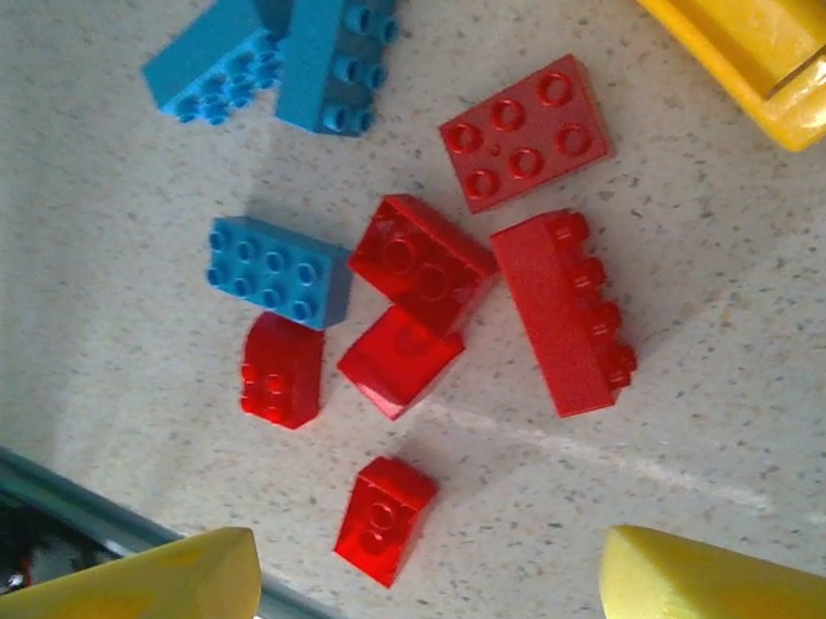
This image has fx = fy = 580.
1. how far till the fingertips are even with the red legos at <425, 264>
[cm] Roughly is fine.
approx. 13 centimeters
